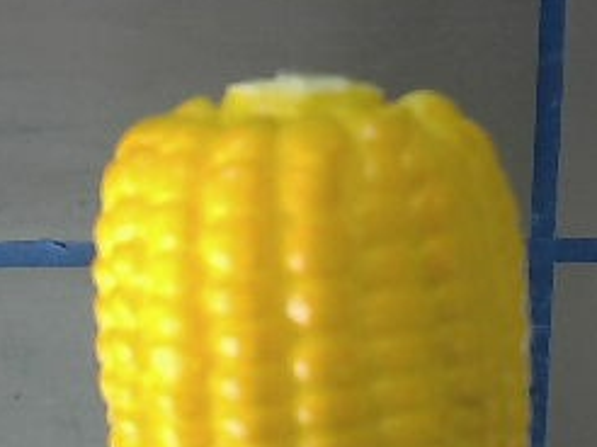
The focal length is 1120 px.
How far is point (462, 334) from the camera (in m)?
0.119
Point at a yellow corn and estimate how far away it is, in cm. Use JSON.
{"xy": [309, 263], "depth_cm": 11.4}
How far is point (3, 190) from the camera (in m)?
0.436
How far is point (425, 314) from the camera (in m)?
0.117
